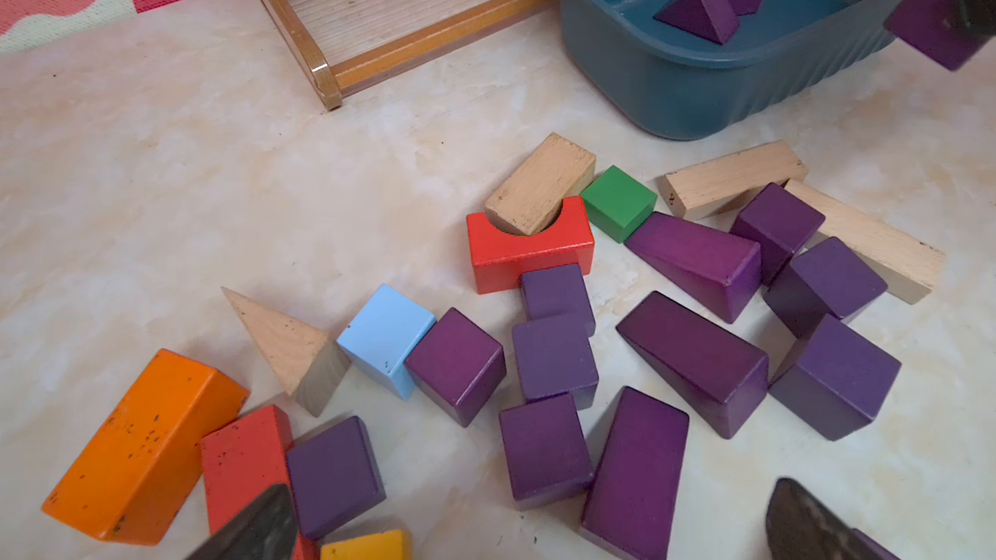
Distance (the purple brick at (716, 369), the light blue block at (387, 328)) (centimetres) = 14
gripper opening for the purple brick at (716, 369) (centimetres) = 3
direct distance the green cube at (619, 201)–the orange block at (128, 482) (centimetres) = 23
